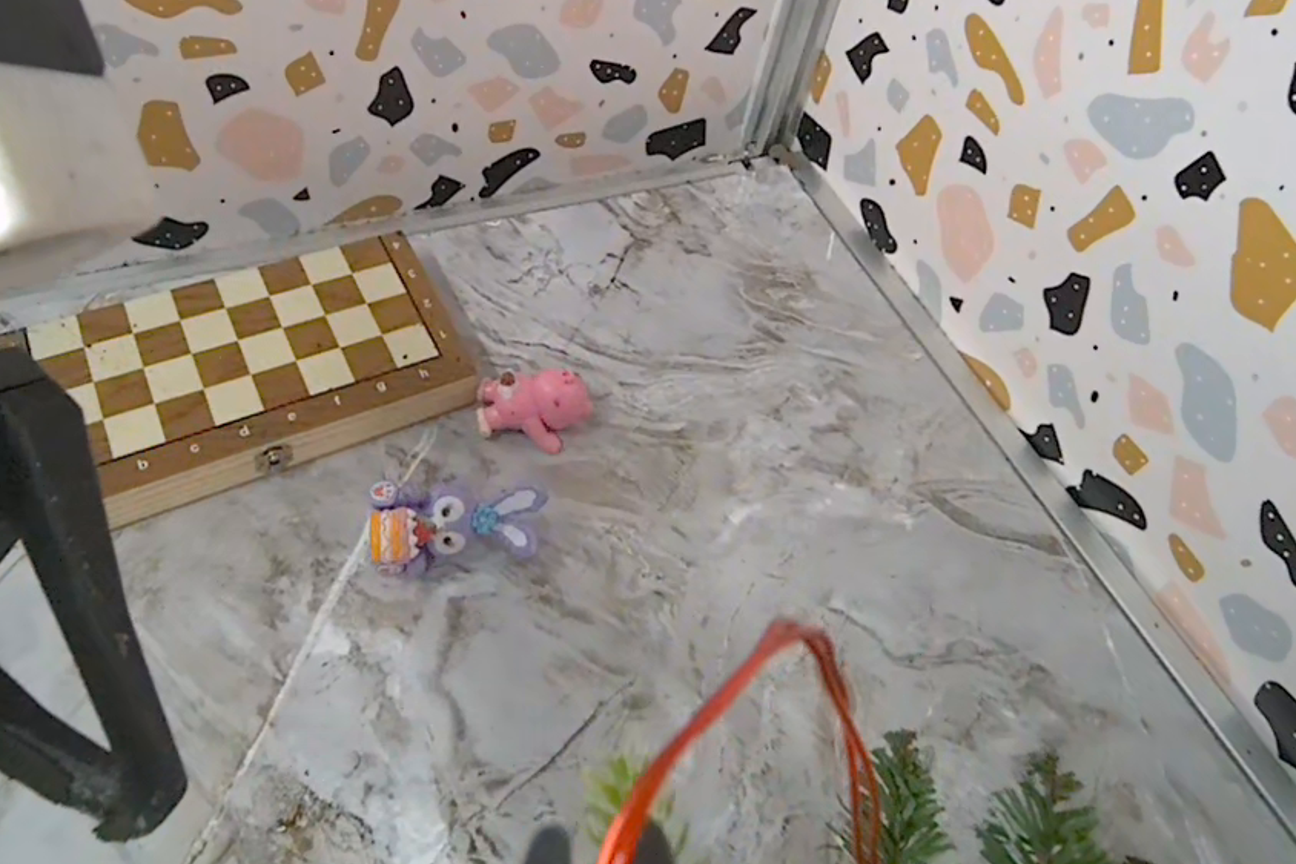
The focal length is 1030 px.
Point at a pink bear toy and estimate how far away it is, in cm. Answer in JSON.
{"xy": [544, 402], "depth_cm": 60.1}
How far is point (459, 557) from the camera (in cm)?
55.5
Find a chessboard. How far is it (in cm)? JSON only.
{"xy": [226, 378], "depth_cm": 57.3}
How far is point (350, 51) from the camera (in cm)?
68.9
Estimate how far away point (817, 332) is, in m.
0.71
